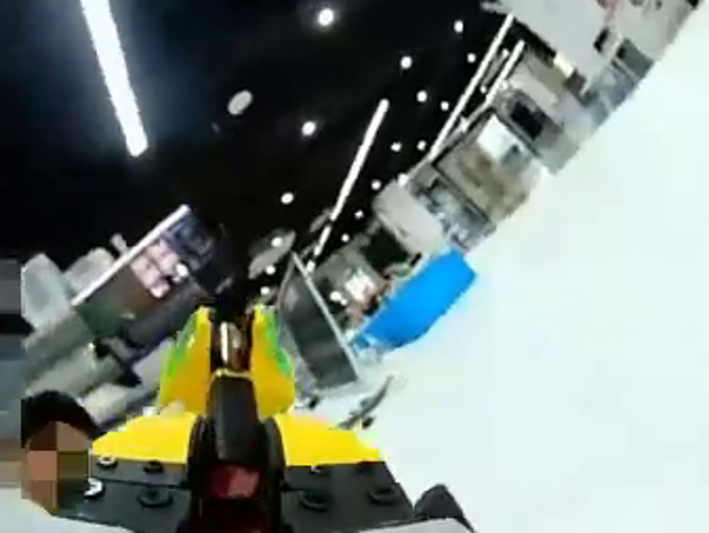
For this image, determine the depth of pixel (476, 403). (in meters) It's 0.363 m away.
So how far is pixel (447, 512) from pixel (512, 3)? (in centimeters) Around 578.9 cm.
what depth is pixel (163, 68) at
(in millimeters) About 2565 mm from the camera.
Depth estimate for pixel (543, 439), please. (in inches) Pixel (543, 439) sits about 9.0 in away.
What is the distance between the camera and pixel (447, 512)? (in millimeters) It's 151 mm away.
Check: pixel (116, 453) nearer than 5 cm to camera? no
